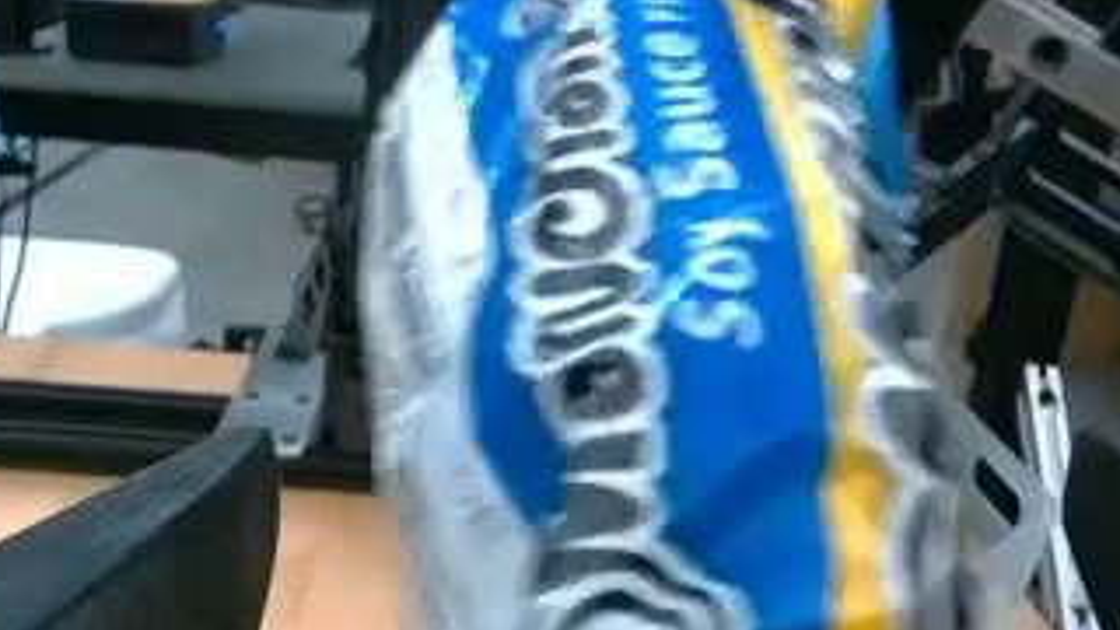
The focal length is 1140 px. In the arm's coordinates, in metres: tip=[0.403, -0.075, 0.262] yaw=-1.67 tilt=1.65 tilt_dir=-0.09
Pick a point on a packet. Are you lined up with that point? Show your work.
Packet: at (719, 579)
Going straight down, the gripper lands at: (680, 496)
Error right in the picture ≈ -0.002 m
Error up in the picture ≈ -0.037 m
Picture right, in the arm's axes = (cos(yaw), sin(yaw)) = (cos(-1.67), sin(-1.67)) = (-0.099, -0.995)
Picture up, in the arm's axes = (-sin(yaw), cos(yaw)) = (0.995, -0.099)
Move = error right · picture right + error up · picture up = -0.002 · (-0.099, -0.995) + (-0.037) · (0.995, -0.099) = (-0.037, 0.006) m
Goal = tip + move = (0.403, -0.075) + (-0.037, 0.006) = (0.366, -0.069) m
Length of the move = √((-0.037)² + 0.006²) = 0.037 m
Lined up (within 0.02 m)? 0.037 ≥ 0.02, so no
